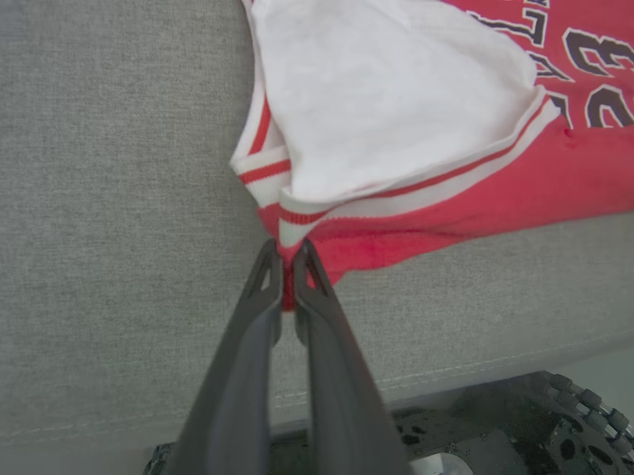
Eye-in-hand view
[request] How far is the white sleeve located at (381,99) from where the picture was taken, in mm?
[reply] It's 145 millimetres away.
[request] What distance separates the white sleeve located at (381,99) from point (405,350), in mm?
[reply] roughly 122 millimetres
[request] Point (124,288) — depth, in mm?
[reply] Depth: 126 millimetres.
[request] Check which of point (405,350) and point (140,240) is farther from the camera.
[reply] The farther one is point (405,350).
